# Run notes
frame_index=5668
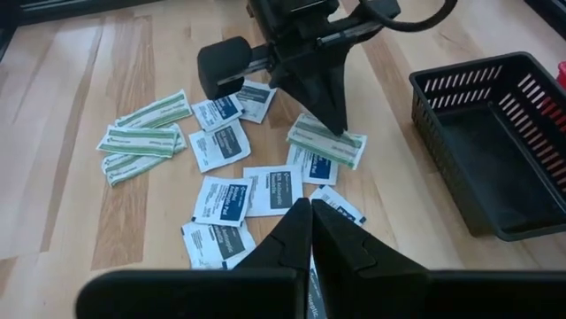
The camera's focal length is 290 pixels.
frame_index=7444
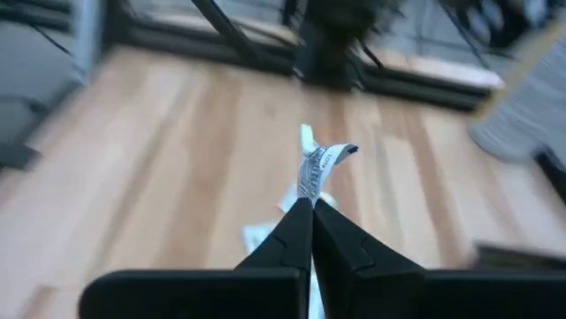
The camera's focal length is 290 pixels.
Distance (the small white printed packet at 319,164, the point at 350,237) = 1.7 inches
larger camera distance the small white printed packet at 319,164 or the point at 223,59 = the point at 223,59
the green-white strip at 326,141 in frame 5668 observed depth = 11.2 inches
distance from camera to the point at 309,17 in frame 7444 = 16.8 inches
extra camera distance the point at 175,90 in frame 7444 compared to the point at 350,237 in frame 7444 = 14.5 inches
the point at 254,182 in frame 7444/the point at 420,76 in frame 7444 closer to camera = the point at 254,182 in frame 7444
